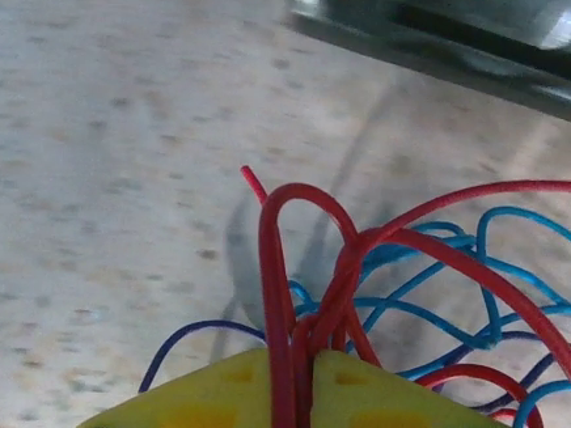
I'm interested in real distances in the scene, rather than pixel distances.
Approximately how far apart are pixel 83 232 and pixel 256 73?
0.169ft

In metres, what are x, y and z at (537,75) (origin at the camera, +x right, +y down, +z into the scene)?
(0.043, -0.023, 0.085)

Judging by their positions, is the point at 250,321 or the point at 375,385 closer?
the point at 375,385

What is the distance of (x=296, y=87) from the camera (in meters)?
0.114

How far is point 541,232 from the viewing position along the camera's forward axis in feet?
0.395

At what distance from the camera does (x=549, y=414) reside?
0.399ft

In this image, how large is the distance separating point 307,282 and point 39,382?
0.203ft

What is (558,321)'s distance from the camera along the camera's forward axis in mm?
121

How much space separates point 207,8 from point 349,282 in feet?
0.222

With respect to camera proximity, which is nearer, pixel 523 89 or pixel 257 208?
pixel 523 89

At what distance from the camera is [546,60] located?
0.084 metres

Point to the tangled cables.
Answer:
[276,297]

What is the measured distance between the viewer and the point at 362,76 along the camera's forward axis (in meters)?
0.115

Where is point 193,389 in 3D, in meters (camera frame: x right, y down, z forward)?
(-0.014, 0.026, 0.076)

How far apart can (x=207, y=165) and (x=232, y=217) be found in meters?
0.013

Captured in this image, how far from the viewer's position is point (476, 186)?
0.387ft

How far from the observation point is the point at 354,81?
0.115 m
